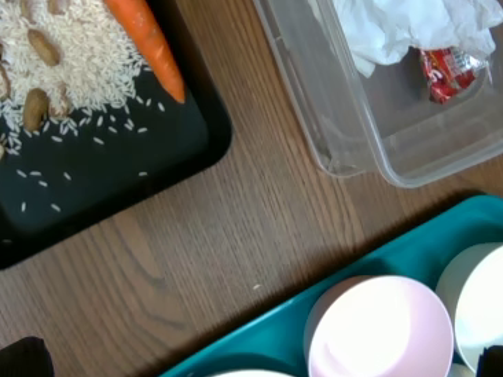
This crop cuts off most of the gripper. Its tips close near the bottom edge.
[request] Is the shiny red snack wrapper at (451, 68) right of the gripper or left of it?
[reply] Right
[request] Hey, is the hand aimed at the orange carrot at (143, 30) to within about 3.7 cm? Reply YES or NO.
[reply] NO
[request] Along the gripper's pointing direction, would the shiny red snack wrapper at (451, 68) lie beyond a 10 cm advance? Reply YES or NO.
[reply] YES
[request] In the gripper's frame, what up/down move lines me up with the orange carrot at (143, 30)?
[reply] Up by 4.6 cm
